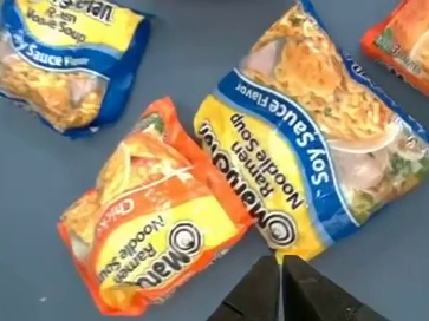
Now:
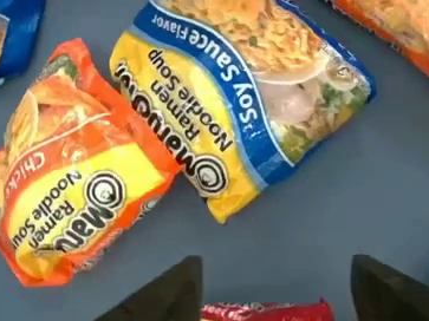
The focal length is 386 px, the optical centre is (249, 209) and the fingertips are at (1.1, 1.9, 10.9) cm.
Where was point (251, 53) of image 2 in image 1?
[325, 122]
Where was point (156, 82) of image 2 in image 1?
[236, 143]
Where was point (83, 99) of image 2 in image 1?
[169, 153]
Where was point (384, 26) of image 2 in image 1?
out of view
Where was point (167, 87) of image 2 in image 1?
[246, 149]
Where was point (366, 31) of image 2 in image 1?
out of view
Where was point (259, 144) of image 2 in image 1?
[328, 204]
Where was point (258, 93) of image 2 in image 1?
[330, 159]
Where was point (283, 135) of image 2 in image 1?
[351, 197]
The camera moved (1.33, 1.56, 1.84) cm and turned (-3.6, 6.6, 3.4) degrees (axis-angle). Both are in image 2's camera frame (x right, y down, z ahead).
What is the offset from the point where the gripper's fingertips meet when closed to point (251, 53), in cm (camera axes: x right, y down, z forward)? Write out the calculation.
In image 1: (325, 122)
Lens distortion: small
Without the rotation = (325, 122) rotated by (3.6, -6.6, -3.4) degrees = (275, 95)
Shift in y = 95 - 53 = 42 px
Pixels from centre = 95 - 209 = -114 px
Depth = (focal length · move down - pixels from centre · move ahead) / shift = (386 · 1.56 - (-114) · 1.84) / 42 = (602.16 - (-209.76)) / 42 = 811.92 / 42 = 19.3 cm
Right of the camera = (x - centre x) · depth / focal length = (251 - 249) · 19.3 / 386 = 0.1 cm
Down from the camera = (y - centre y) · depth / focal length = (53 - 209) · 19.3 / 386 = -7.8 cm
Offset = (right, down, depth) - fingertips = (0.1, -7.8, 19.3) - (1.1, 1.9, 10.9) = (-1.0, -9.7, 8.4) cm
Is that point where the fingertips would close? no
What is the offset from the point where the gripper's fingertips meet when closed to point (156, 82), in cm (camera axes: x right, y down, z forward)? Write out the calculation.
In image 1: (236, 143)
Lens distortion: small
Without the rotation = (236, 143) rotated by (3.6, -6.6, -3.4) degrees = (186, 119)
Shift in y = 119 - 82 = 37 px
Pixels from centre = 119 - 209 = -90 px
Depth = (focal length · move down - pixels from centre · move ahead) / shift = (386 · 1.56 - (-90) · 1.84) / 37 = (602.16 - (-165.6)) / 37 = 767.76 / 37 = 20.8 cm
Right of the camera = (x - centre x) · depth / focal length = (156 - 249) · 20.8 / 386 = -5.0 cm
Down from the camera = (y - centre y) · depth / focal length = (82 - 209) · 20.8 / 386 = -6.8 cm
Offset = (right, down, depth) - fingertips = (-5.0, -6.8, 20.8) - (1.1, 1.9, 10.9) = (-6.1, -8.7, 9.9) cm
Is that point where the fingertips would close? no
